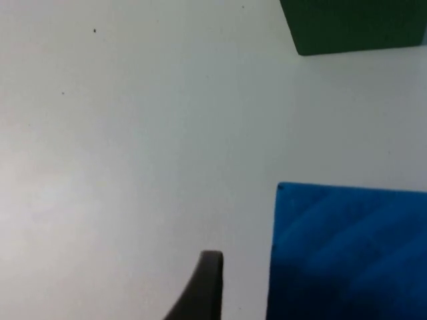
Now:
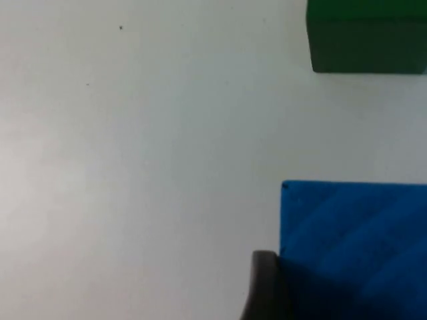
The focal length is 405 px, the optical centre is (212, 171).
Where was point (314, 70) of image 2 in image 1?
[299, 53]
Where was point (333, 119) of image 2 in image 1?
[325, 104]
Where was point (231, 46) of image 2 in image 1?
[210, 37]
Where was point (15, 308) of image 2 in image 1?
out of view
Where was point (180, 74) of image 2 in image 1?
[159, 73]
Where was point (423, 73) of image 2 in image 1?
[422, 43]
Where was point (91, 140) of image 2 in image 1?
[72, 152]
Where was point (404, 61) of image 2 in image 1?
[397, 31]
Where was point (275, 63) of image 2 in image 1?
[258, 51]
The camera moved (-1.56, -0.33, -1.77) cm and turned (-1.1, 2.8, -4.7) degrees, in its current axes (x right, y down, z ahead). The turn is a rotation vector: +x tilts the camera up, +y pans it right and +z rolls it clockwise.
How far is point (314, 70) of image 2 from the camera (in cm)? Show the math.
Same point in image 1: (299, 53)
Lens distortion: small
With the camera's turn undone = (299, 53) rotated by (1.1, -2.8, 4.7) degrees = (289, 52)
Parallax in x = 289 − 314 = -25 px
Pixels from centre = 289 − 212 = 77 px
Depth = (focal length × move right − pixels from centre × move ahead) / parallax = (405 × (-1.56) − 77 × (-1.77)) / (-25) = (-631.8 − (-136.29)) / (-25) = -495.51 / (-25) = 19.8 cm
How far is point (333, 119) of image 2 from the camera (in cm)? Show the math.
Same point in image 1: (325, 104)
Lens distortion: small
With the camera's turn undone = (325, 104) rotated by (1.1, -2.8, 4.7) degrees = (310, 105)
Parallax in x = 310 − 333 = -23 px
Pixels from centre = 310 − 212 = 98 px
Depth = (focal length × move right − pixels from centre × move ahead) / parallax = (405 × (-1.56) − 98 × (-1.77)) / (-23) = (-631.8 − (-173.46)) / (-23) = -458.34 / (-23) = 19.9 cm
